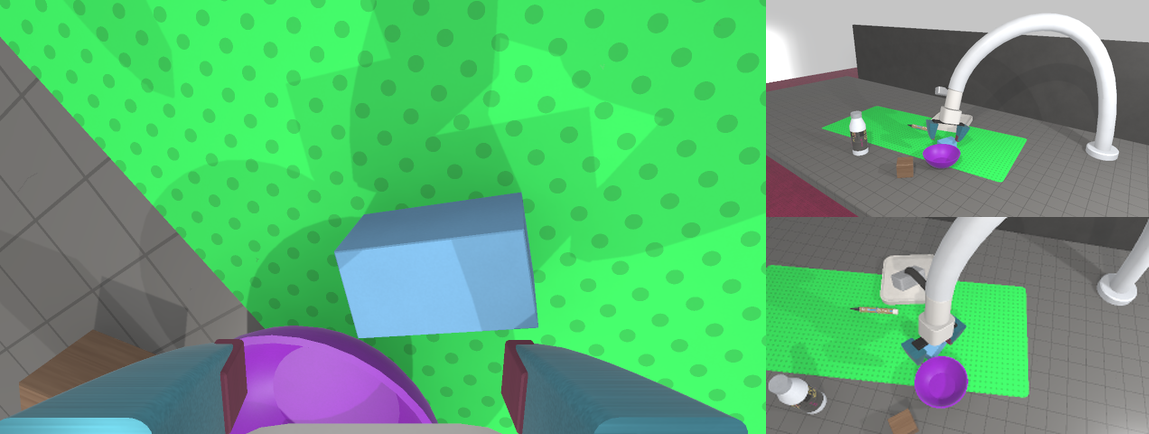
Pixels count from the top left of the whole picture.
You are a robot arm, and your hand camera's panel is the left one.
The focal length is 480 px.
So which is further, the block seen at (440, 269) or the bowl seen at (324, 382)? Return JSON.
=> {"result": "bowl"}
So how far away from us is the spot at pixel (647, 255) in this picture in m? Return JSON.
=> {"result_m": 0.153}
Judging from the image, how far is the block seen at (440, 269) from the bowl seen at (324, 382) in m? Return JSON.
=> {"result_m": 0.092}
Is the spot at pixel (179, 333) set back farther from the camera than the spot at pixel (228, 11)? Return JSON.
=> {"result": true}
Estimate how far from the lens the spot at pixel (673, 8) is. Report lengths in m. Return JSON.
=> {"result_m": 0.128}
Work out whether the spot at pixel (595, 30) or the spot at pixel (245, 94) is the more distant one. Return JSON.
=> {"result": "spot at pixel (245, 94)"}
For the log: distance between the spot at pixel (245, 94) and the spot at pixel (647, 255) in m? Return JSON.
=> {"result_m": 0.143}
